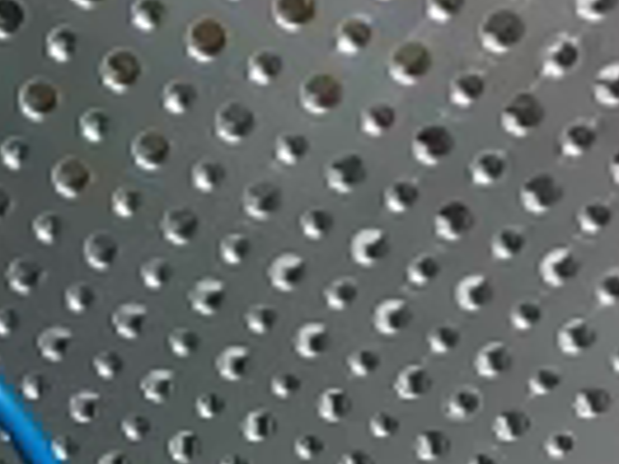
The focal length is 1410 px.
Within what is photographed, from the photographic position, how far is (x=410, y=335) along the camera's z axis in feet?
1.151

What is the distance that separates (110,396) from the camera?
0.352 m

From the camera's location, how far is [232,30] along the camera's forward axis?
31.5 cm

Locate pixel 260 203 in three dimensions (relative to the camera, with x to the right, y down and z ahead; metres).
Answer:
(-0.012, -0.007, 0.337)

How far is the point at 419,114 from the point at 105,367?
99mm

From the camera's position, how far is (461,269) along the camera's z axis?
0.344 meters

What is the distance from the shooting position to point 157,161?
0.329 metres

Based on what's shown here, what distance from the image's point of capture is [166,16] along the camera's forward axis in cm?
31.3

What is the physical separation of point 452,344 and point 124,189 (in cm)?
9.0

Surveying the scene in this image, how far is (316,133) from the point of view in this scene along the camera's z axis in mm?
327

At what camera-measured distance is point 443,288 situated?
0.346 metres

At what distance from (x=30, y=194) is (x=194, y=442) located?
0.081m

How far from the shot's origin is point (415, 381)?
1.186 ft

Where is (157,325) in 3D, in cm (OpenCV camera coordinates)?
(-3.7, 2.3, 34.5)

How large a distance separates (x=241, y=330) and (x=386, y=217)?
0.045m

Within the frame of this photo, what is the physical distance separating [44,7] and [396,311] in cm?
11.4

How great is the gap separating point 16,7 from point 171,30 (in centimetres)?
3.5

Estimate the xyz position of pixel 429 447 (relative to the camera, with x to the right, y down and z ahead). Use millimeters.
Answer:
(31, 56, 370)
